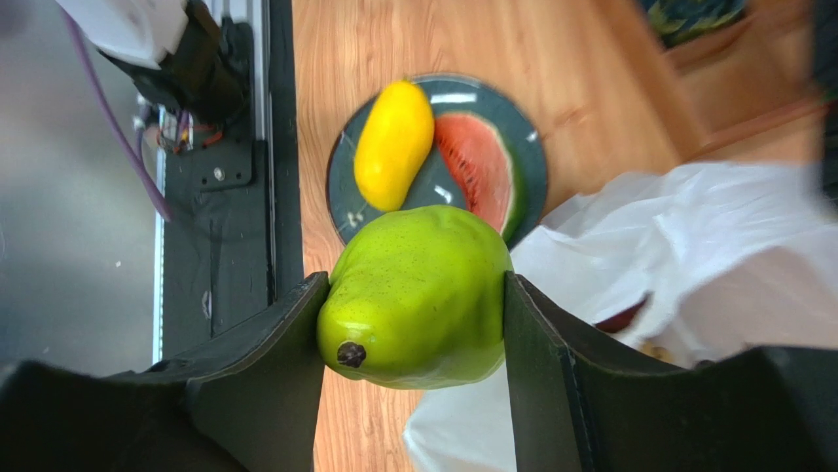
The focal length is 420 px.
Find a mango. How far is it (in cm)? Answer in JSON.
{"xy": [411, 312], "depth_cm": 11.7}
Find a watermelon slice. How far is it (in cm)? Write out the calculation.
Location: (478, 156)
Edge pixels: (456, 111), (514, 231)
Span in the image = sqrt((514 - 456)^2 + (231 - 111)^2) = 133 px
Real span ≈ 12.6 cm
Distance = focal length * real span / span in the image = 420 * 12.6 / 133 = 39.8 cm
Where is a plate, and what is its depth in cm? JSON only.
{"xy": [458, 94], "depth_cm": 41.7}
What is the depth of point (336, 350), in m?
0.12
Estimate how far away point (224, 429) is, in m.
0.07
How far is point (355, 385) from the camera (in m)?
0.40
